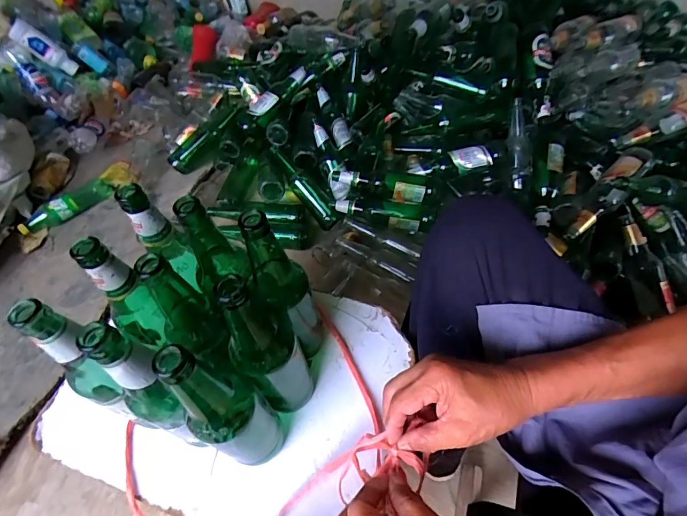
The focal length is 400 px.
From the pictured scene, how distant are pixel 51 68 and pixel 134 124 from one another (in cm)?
30.1

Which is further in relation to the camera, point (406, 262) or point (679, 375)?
point (406, 262)

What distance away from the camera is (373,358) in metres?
0.542

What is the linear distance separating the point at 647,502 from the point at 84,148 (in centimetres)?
139.2

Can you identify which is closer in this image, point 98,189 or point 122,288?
point 122,288

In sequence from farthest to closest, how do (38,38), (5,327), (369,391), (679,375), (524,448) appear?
1. (38,38)
2. (5,327)
3. (369,391)
4. (524,448)
5. (679,375)

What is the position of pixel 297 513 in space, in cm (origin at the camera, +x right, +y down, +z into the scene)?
(-5.2, 28.4, 44.1)

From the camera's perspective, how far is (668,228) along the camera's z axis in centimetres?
87.0

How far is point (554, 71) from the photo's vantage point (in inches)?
34.16

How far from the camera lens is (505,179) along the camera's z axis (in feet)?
3.140

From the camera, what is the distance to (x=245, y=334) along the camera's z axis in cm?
37.0

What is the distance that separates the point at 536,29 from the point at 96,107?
1.272m

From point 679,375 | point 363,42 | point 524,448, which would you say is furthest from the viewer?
point 363,42

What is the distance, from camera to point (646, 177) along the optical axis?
830 millimetres

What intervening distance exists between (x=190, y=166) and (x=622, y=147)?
1153 millimetres

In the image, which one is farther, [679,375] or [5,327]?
[5,327]

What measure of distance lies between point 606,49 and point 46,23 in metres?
1.579

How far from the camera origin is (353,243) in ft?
2.977

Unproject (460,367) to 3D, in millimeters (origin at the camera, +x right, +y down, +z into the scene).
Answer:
(103, 96, 349)

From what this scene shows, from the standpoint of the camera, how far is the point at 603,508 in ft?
1.013

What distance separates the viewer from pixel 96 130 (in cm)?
119.1

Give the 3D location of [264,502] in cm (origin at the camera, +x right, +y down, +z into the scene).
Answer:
(-9.2, 28.3, 45.8)

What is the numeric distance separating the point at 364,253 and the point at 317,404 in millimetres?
453
